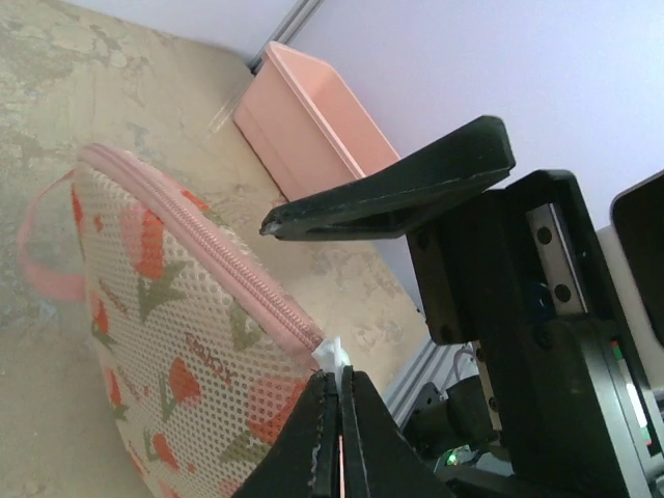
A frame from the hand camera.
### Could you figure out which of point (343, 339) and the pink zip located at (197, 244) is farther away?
point (343, 339)

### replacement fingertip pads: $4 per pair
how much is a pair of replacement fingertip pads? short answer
$4 per pair

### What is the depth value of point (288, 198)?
Depth: 0.673 m.

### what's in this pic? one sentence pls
A wrist-camera view of black gripper fingers at the end of the zip on a tulip-print mesh pouch, with a pink plastic bin and another black robot arm nearby.

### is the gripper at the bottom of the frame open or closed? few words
closed, fingertips together

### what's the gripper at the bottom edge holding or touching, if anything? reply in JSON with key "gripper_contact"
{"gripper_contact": "small white tab at the end of the pouch's zip"}

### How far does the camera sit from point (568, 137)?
The depth is 0.683 m.

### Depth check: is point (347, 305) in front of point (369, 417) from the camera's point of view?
No

